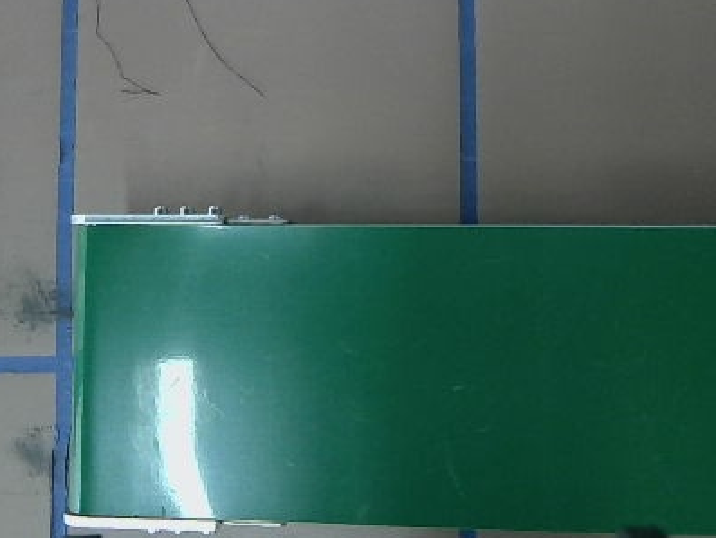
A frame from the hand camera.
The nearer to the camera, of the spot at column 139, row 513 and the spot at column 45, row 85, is the spot at column 139, row 513.
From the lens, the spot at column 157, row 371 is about 16.6in away.
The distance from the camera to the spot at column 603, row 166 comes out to 19.5in.
